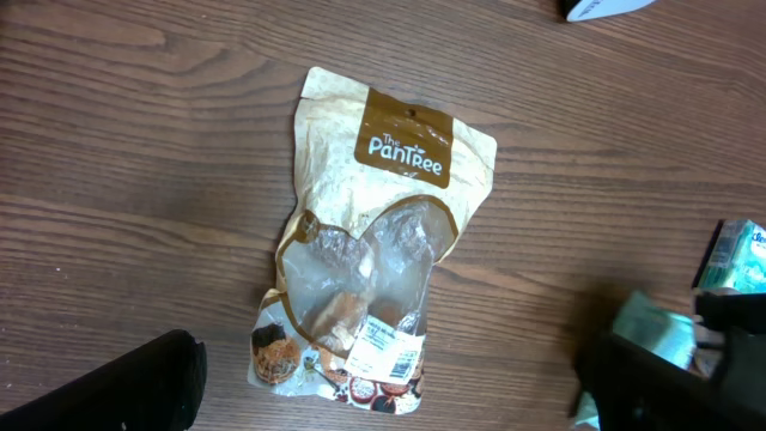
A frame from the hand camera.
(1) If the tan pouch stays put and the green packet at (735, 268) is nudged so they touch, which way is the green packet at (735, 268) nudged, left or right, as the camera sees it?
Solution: left
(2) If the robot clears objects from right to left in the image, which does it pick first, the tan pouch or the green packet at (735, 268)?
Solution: the green packet
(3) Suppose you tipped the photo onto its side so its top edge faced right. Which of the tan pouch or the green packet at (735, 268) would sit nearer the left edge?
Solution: the green packet
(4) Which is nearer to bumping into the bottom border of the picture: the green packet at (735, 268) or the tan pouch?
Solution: the green packet
